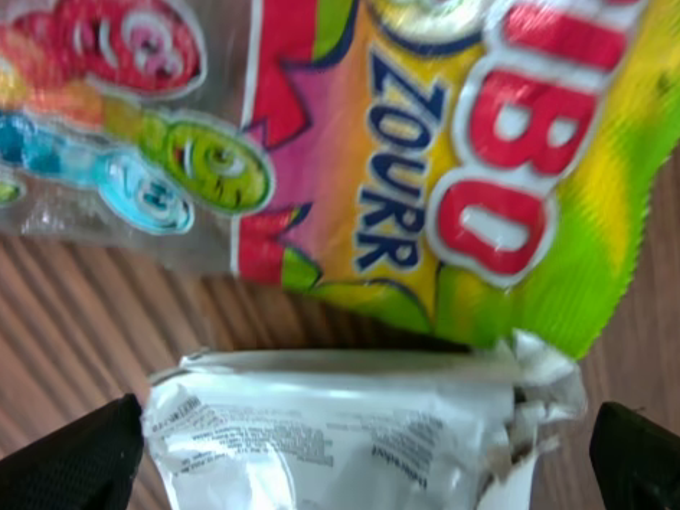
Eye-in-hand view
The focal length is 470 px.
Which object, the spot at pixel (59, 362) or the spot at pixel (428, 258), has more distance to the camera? the spot at pixel (59, 362)
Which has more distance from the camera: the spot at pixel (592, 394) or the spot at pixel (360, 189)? the spot at pixel (592, 394)
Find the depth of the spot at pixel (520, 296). 94 mm
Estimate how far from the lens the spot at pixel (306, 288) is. 93 mm
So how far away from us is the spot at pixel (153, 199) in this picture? 84 mm
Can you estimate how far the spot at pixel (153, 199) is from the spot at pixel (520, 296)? 73 mm
